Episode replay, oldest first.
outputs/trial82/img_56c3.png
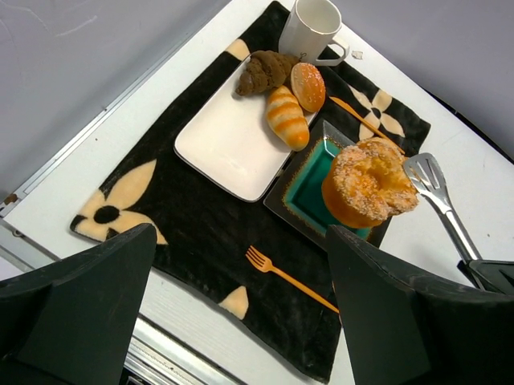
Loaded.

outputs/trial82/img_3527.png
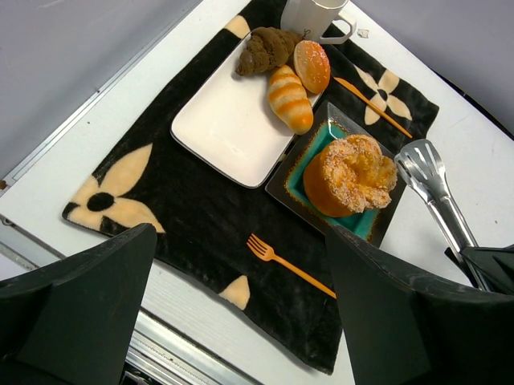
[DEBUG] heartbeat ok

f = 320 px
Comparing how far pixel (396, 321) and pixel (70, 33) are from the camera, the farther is pixel (70, 33).
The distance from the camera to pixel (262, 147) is 480 mm.
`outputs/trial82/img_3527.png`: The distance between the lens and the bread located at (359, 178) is 468 mm.
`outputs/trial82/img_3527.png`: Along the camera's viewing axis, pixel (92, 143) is 430 mm out.
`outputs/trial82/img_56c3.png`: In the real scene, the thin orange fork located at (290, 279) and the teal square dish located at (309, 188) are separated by 155 mm, point to point.
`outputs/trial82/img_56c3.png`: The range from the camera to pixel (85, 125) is 472 mm.
